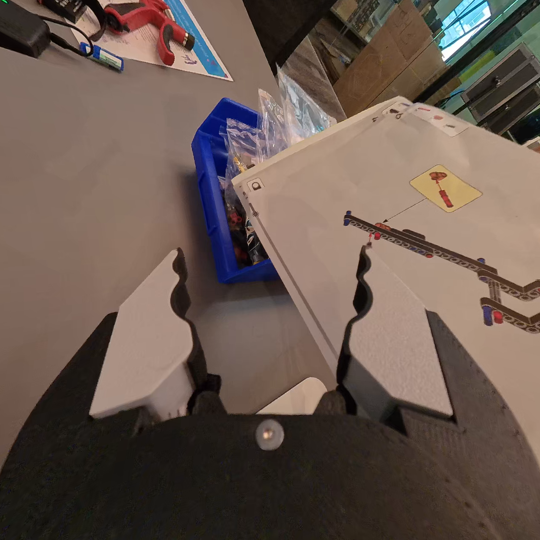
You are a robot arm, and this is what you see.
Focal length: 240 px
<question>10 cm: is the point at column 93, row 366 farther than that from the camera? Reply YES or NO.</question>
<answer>NO.</answer>
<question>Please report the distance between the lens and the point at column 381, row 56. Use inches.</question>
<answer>About 97.8 in.</answer>
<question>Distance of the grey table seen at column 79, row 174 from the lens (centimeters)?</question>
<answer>About 26.0 cm.</answer>
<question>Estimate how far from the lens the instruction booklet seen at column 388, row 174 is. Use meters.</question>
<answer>About 0.194 m.</answer>
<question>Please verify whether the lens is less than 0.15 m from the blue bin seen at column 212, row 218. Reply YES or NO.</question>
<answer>NO.</answer>
